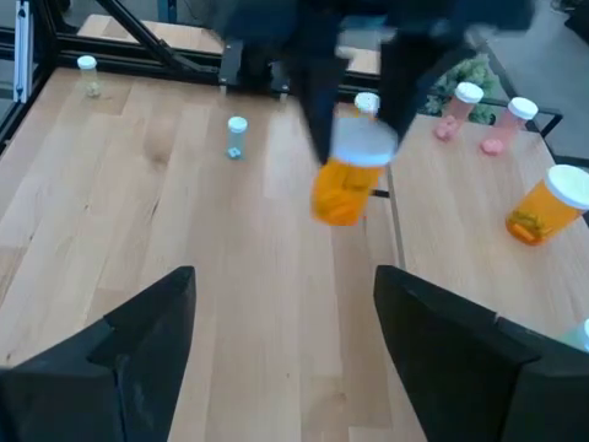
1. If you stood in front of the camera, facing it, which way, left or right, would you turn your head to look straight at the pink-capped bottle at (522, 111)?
Left.
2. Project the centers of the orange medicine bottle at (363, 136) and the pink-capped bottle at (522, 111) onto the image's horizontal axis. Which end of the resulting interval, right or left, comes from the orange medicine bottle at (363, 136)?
Left.
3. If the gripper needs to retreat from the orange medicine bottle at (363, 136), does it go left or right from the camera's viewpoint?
Left.
